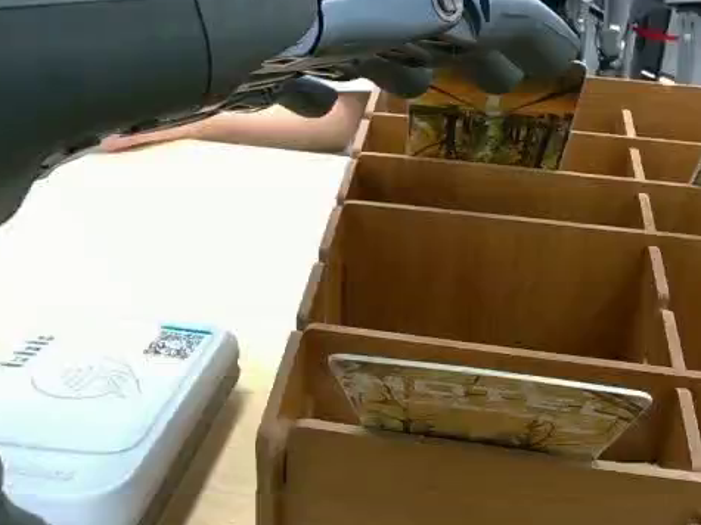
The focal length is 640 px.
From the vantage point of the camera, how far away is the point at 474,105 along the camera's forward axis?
0.181m

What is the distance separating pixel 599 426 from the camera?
10.5 centimetres

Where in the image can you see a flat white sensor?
[93, 395]

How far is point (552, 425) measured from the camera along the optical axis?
0.110m

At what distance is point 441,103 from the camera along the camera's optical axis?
0.183m

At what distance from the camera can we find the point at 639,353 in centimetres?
16.9

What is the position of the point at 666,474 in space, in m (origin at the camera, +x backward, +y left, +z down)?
(-0.124, -0.063, 0.042)

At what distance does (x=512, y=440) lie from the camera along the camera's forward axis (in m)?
0.126

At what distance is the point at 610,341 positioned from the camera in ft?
0.603

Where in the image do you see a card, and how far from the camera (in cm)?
[487,406], 10.8 cm

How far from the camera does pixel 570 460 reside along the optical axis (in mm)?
127
